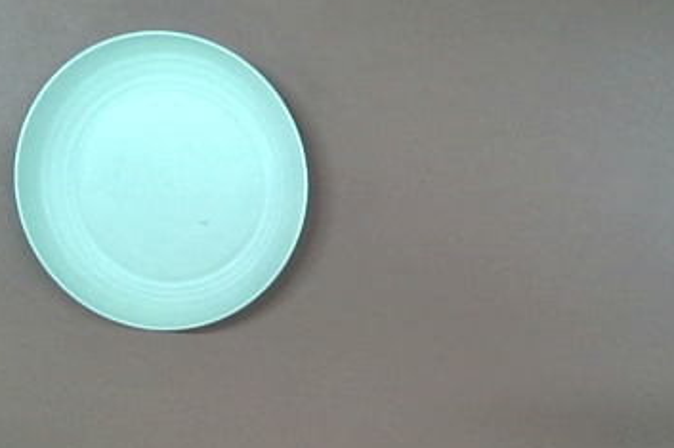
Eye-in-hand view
If the plate at x=163, y=176 were pushed to the left in the image, would it end up nearer the photo's centre? no
Would the plate at x=163, y=176 be left of centre in a horizontally flipped copy of this image? no
